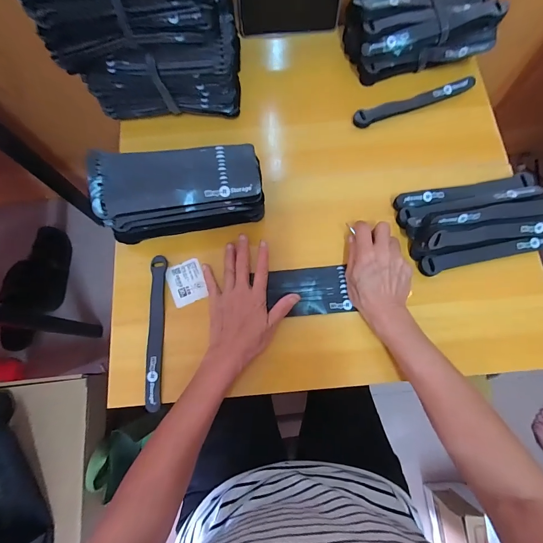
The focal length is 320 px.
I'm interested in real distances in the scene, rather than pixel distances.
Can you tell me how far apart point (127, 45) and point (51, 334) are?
932mm

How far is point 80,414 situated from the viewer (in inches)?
20.85

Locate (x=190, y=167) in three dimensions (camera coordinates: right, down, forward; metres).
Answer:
(-0.100, -0.130, 0.396)

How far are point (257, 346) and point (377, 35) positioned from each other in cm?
48.1

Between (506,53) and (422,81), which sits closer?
(422,81)

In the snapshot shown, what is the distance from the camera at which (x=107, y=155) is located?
1.276 feet

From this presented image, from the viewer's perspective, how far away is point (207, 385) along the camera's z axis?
0.355 metres

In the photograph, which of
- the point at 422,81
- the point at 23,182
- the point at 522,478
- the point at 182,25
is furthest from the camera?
the point at 23,182

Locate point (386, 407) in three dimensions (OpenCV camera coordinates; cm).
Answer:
(32.5, 38.3, 90.4)

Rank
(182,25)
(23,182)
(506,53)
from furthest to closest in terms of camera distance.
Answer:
(23,182) → (506,53) → (182,25)

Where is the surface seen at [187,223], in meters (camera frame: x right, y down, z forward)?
(-0.117, -0.067, 0.446)

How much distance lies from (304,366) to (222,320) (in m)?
0.133

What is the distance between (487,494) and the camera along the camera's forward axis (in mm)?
289

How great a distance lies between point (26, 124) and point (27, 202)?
1.410ft

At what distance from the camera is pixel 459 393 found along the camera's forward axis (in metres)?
0.331

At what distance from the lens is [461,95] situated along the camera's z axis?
510 mm

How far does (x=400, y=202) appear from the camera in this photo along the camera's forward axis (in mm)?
453

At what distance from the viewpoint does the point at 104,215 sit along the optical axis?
0.385 m

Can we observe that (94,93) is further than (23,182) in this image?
No

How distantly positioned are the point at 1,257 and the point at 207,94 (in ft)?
2.805

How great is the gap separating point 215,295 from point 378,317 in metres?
0.210

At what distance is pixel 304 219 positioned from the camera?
1.582 feet

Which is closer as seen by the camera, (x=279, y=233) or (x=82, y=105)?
(x=279, y=233)
